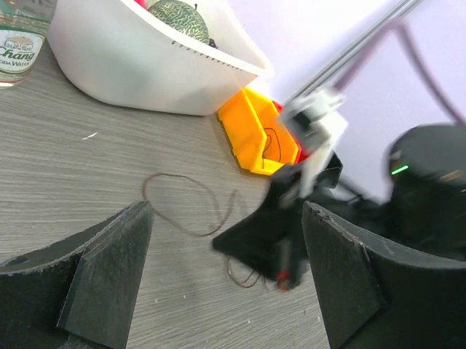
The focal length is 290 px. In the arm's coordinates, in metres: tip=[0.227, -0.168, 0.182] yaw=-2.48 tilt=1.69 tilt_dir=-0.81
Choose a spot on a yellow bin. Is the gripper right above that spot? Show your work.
Yellow bin: at (248, 115)
Spot straight below the gripper: (93, 314)
Gap right in the image ≈ 0.128 m
Gap up in the image ≈ 0.366 m
Image right, in the arm's axes = (cos(yaw), sin(yaw)) = (cos(-2.48), sin(-2.48)) = (-0.789, -0.614)
Image up, in the arm's axes = (-sin(yaw), cos(yaw)) = (0.614, -0.789)
Move = gap right × image right + gap up × image up = 0.128 × (-0.789, -0.614) + 0.366 × (0.614, -0.789) = (0.124, -0.367) m
New position = tip + move = (0.227, -0.168) + (0.124, -0.367) = (0.351, -0.535) m
Length of the move = √(0.124² + (-0.367)²) = 0.387 m
Lined up (within 0.02 m)? 0.387 ≥ 0.02, so no
